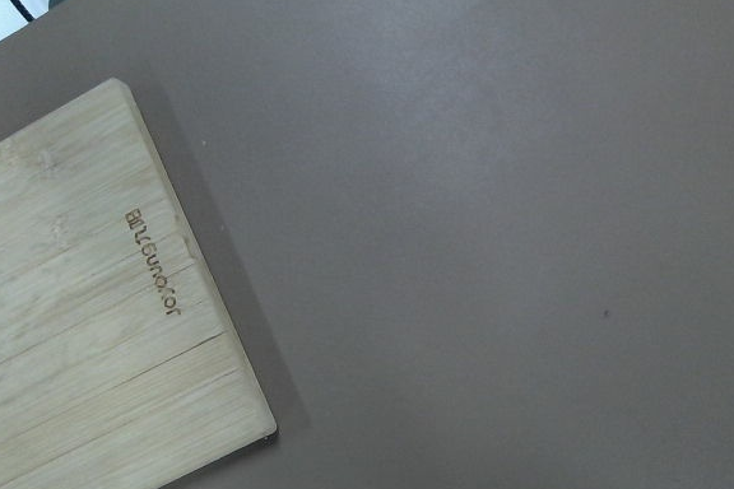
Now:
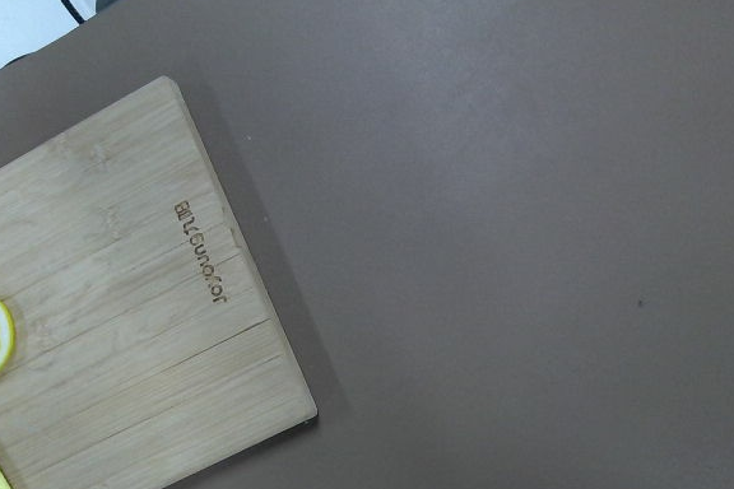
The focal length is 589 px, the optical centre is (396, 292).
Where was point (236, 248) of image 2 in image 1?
[190, 259]
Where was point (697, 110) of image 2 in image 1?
[663, 114]
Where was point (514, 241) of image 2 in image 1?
[477, 249]
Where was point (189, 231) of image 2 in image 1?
[141, 240]
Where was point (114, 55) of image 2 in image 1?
[62, 56]
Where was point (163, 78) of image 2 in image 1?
[113, 80]
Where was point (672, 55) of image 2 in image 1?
[637, 57]
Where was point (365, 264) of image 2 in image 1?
[325, 273]
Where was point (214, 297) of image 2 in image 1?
[168, 309]
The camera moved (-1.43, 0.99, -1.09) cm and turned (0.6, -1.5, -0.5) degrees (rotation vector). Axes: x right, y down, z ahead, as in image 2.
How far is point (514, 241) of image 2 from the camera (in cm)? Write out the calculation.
In image 1: (477, 249)
Lens distortion: small
With the camera's turn undone = (477, 249) rotated by (-0.6, 1.5, 0.5) degrees = (493, 256)
Shift in x = 493 − 514 = -21 px
Pixels from centre = 493 − 396 = 97 px
Depth = (focal length × move right − pixels from centre × move ahead) / shift = (589 × (-1.43) − 97 × (-1.09)) / (-21) = (-842.27 − (-105.73)) / (-21) = -736.54 / (-21) = 35.1 cm
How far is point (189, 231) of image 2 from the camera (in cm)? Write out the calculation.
In image 1: (141, 240)
Lens distortion: small
With the camera's turn undone = (141, 240) rotated by (-0.6, 1.5, 0.5) degrees = (160, 245)
Shift in x = 160 − 189 = -29 px
Pixels from centre = 160 − 396 = -236 px
Depth = (focal length × move right − pixels from centre × move ahead) / shift = (589 × (-1.43) − (-236) × (-1.09)) / (-29) = (-842.27 − 257.24) / (-29) = -1099.51 / (-29) = 37.9 cm
